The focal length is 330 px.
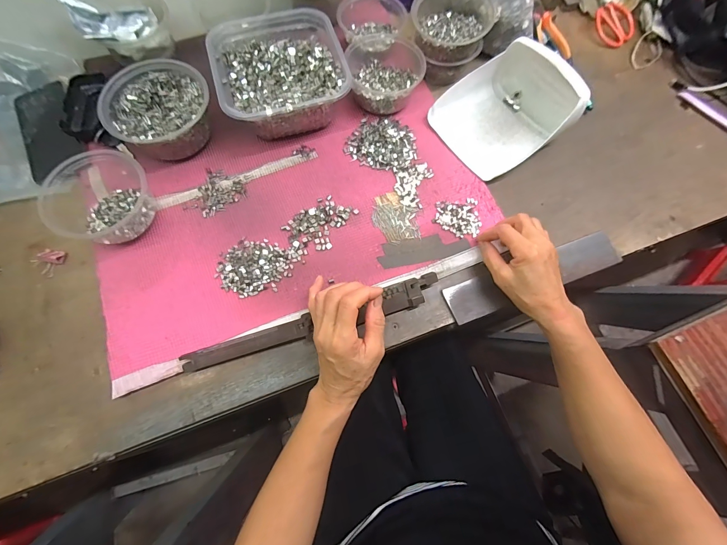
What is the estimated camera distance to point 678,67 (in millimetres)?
564

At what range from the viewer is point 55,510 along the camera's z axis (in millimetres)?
905

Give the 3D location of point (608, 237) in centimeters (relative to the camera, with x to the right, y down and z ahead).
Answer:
(34.0, -4.9, 45.5)

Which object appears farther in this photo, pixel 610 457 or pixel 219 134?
pixel 219 134

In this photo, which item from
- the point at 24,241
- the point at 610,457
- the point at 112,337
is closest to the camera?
the point at 610,457

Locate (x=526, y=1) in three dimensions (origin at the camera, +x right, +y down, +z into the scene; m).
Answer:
(0.252, -0.419, 0.506)

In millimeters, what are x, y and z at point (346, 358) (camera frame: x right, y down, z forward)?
(-17, 86, 326)

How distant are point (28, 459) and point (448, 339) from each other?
0.535 metres

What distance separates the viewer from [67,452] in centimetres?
35.1

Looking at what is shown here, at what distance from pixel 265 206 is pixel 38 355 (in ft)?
1.051

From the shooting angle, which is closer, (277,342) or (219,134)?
(277,342)

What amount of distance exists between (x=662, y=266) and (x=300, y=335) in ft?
4.665

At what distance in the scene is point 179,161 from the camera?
45.8 centimetres

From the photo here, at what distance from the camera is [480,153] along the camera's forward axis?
48.4cm

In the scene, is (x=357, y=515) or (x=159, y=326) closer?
(x=159, y=326)

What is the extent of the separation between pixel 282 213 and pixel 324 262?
0.094 meters

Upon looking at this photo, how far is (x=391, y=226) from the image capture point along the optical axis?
44.2 centimetres

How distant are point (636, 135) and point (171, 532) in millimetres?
974

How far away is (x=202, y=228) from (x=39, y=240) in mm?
222

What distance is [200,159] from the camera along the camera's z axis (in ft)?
1.543

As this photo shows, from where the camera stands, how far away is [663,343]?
446 millimetres

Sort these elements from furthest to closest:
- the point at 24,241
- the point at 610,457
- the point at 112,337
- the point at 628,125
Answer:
the point at 628,125 → the point at 24,241 → the point at 112,337 → the point at 610,457

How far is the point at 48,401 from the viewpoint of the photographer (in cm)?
36.6
